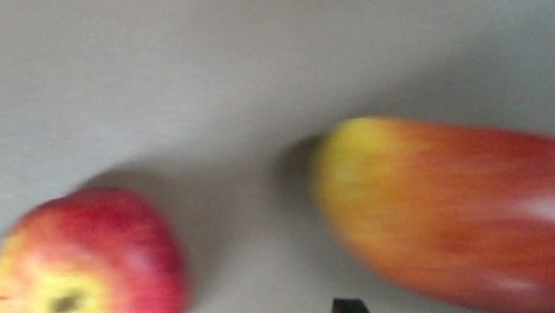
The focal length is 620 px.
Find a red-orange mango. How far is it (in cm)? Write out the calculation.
Location: (493, 219)
Edges: (483, 311), (505, 130)
Size in the image = √((505 − 483)² + (311 − 130)²) = 182 px
True size ≈ 6.2 cm
Distance from the camera = focal length × true size ÷ size in the image = 620 × 6.2 ÷ 182 = 21.1 cm
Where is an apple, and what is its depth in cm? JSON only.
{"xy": [90, 291], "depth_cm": 20.8}
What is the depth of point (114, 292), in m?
0.208
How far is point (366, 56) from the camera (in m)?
0.256
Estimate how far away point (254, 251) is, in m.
0.263
